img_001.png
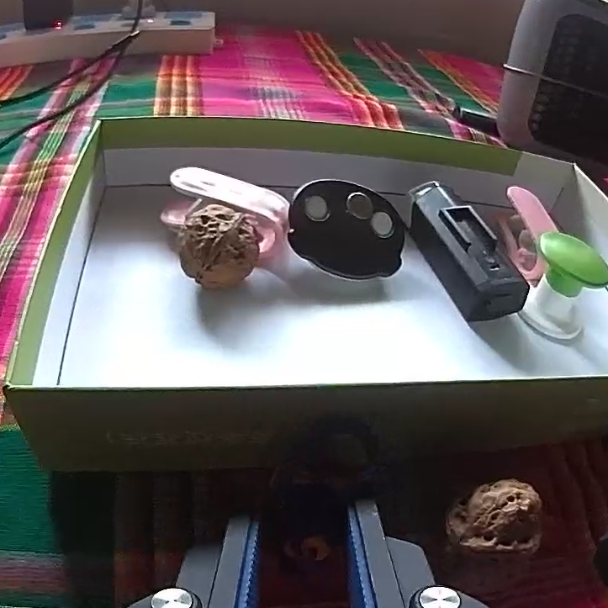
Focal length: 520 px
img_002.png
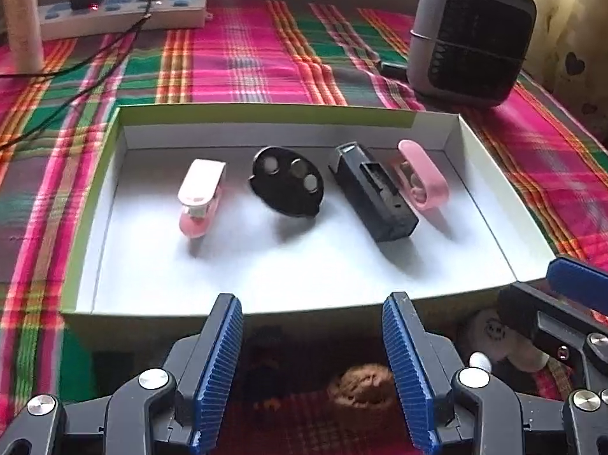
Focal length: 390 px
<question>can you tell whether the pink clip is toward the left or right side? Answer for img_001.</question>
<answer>right</answer>
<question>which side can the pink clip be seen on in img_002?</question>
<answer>left</answer>
